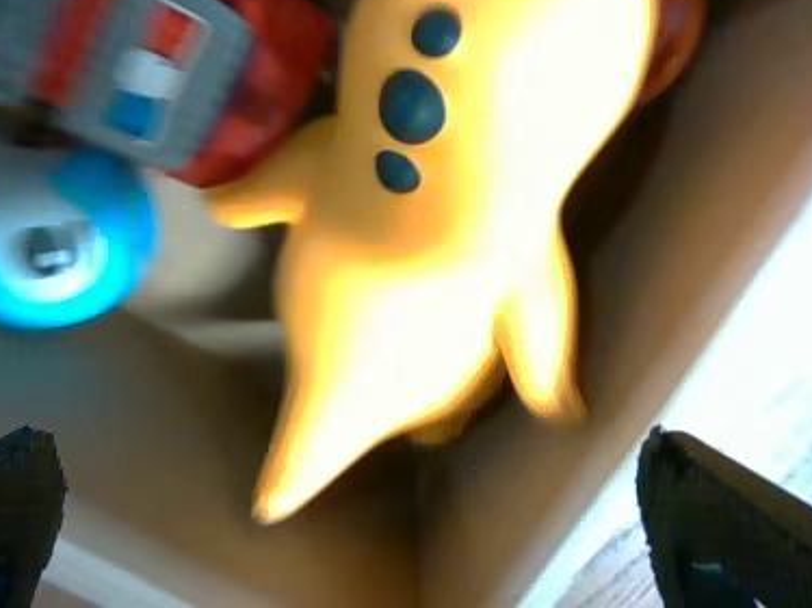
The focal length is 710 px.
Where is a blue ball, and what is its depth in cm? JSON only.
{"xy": [37, 232], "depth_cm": 17.2}
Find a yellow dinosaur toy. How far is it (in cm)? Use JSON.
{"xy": [412, 187], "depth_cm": 14.1}
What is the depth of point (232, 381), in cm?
22.7
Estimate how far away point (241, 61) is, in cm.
15.6
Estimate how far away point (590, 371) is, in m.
0.165
